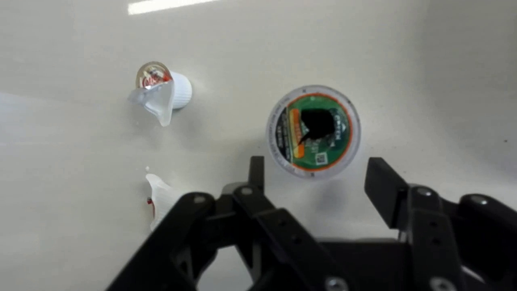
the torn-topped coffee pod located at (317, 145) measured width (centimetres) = 5
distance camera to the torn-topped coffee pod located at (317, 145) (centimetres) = 15
